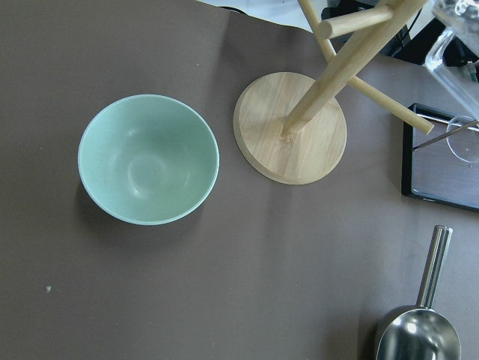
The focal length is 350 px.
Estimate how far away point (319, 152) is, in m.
0.434
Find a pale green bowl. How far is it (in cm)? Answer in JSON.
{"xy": [148, 157], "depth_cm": 38.5}
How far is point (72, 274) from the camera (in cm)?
35.0
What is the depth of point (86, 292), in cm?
34.9
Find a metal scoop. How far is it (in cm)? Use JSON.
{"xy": [412, 333], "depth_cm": 38.7}
